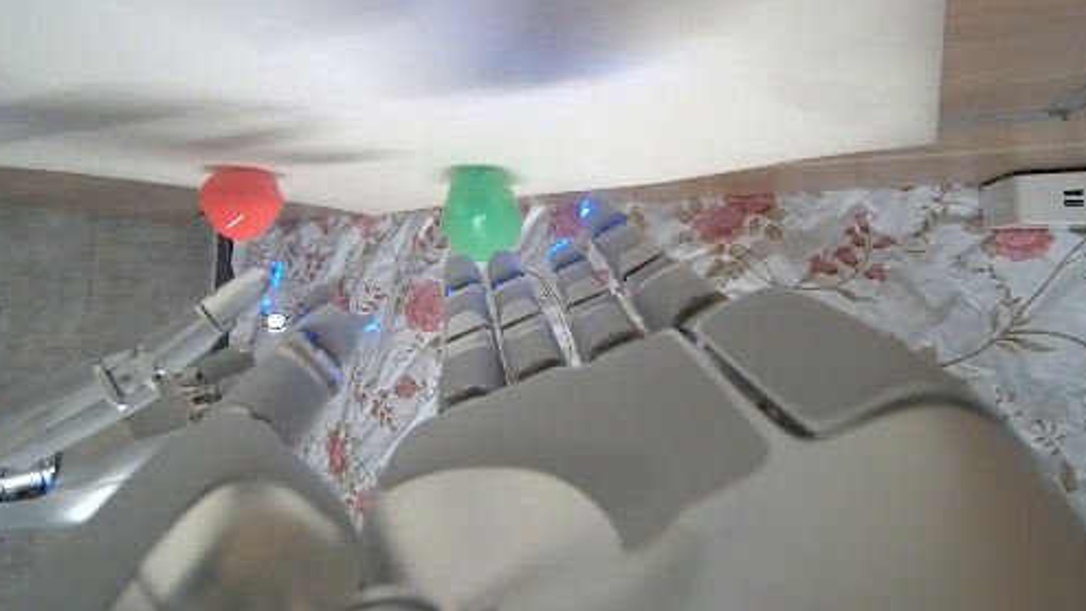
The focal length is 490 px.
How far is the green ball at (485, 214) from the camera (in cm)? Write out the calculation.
Real size ≈ 6.4 cm
Opposite edges: (442, 214), (519, 214)
Size in pixels = 519 − 442 = 77 px
Depth = focal length × real size / size in pixels = 490 × 6.4 / 77 = 40.7 cm
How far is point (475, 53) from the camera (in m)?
0.201
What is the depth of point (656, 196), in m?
0.619
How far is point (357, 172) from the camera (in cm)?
42.6
